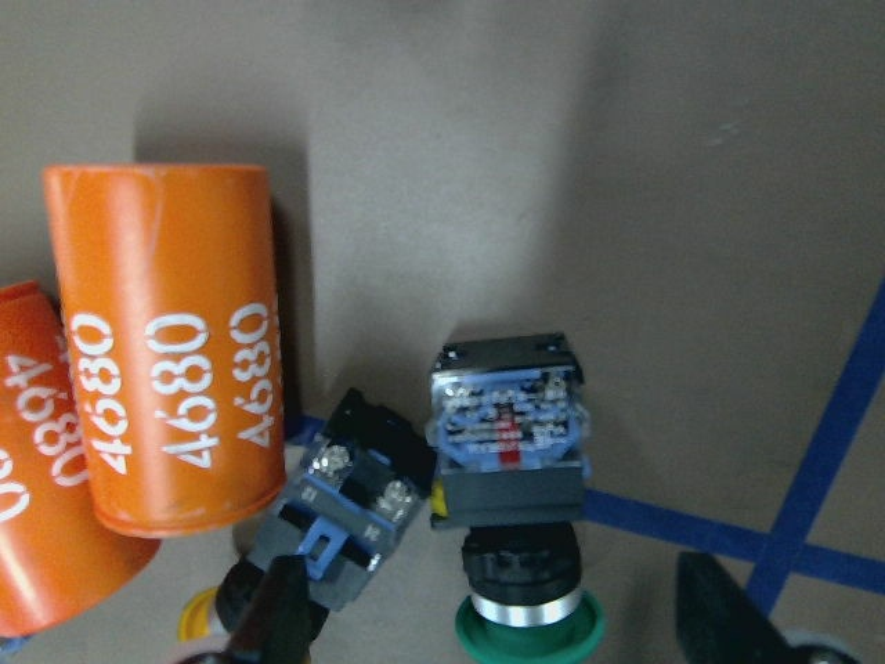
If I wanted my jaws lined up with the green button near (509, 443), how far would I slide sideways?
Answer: right: 0.2cm
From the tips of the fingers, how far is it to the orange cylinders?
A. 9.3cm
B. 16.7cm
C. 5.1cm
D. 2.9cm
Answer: A
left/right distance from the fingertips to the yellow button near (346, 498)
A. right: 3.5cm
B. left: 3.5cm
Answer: B
